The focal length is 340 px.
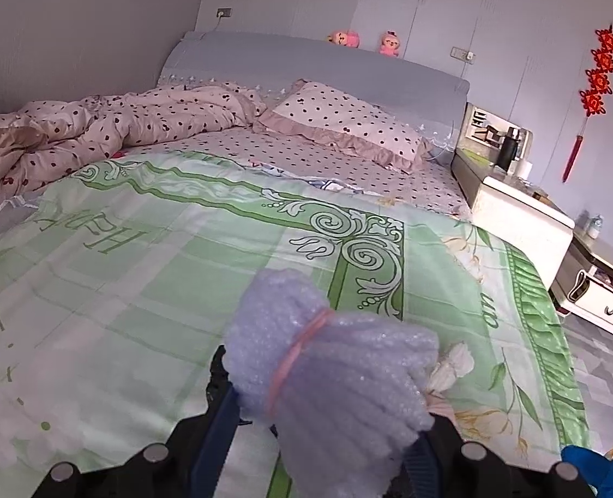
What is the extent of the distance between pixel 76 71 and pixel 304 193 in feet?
5.72

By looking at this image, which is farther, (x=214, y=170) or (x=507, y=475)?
(x=214, y=170)

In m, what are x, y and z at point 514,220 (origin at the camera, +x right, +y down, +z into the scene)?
(0.783, -0.139, 1.099)

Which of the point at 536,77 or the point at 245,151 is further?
the point at 536,77

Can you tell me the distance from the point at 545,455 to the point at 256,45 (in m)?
2.42

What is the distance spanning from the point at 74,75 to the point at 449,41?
2273 mm

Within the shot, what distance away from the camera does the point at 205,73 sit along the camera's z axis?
6.414 ft

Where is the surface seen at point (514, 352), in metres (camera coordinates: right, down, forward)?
(0.284, 0.130, 0.378)

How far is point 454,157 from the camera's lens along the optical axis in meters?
1.78

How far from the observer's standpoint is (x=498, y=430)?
268 mm

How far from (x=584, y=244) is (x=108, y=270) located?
2.24 meters

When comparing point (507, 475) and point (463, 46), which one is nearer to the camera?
point (507, 475)

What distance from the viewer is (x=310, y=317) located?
9.9 centimetres

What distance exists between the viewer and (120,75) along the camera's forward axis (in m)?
1.72

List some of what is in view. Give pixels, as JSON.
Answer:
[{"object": "pink rubber band", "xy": [293, 350]}]

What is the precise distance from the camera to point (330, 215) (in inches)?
23.34

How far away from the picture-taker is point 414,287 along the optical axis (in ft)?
1.55

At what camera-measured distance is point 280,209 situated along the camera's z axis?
1.926 ft
